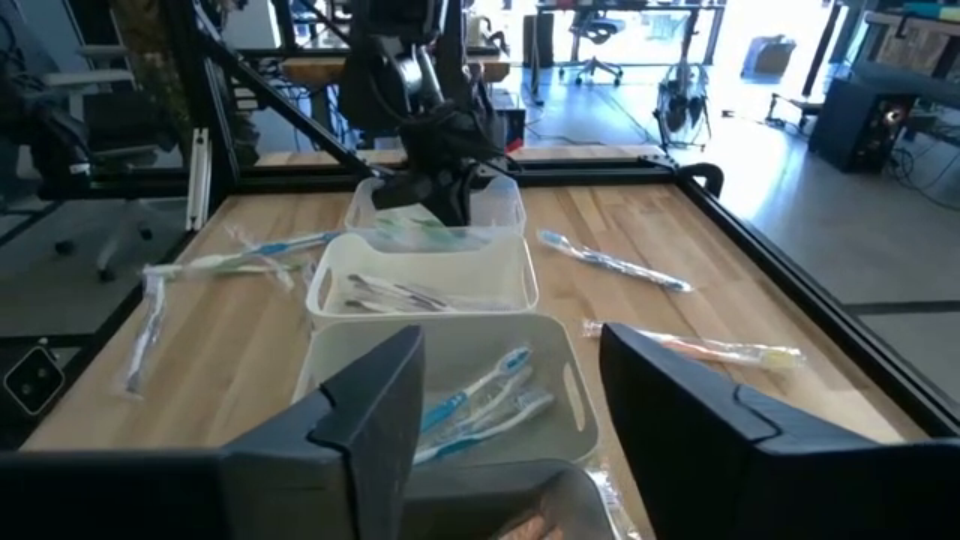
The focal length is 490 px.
How far does the arm still need to advance before the fingertips are even with the toothbrush at (x=515, y=359)?
237 millimetres

